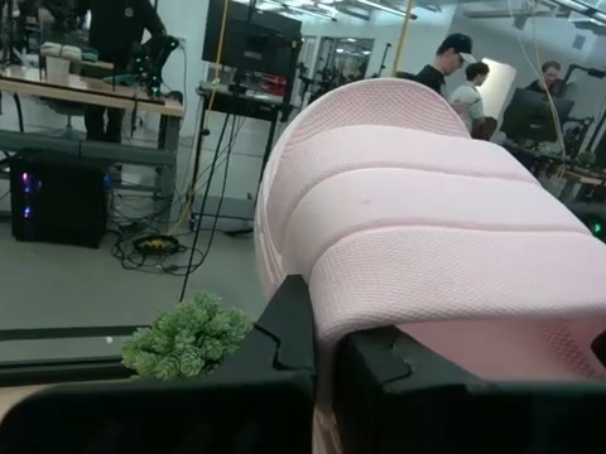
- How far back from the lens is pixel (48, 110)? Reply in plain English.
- The estimated depth of pixel (48, 110) from the camera is 321.3 cm.
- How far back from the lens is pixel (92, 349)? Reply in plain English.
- The estimated depth of pixel (92, 349) from the camera is 163.5 cm.
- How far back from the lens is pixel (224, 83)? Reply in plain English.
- The estimated depth of pixel (224, 83) from the camera is 259.6 cm.
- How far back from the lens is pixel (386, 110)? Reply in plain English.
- The estimated depth of pixel (386, 110) from the camera is 14.2 cm.
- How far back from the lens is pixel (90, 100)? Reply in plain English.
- The estimated depth of pixel (90, 100) from the camera is 231.6 cm.
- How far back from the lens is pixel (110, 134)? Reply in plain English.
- The estimated depth of pixel (110, 134) from the camera is 274.6 cm.
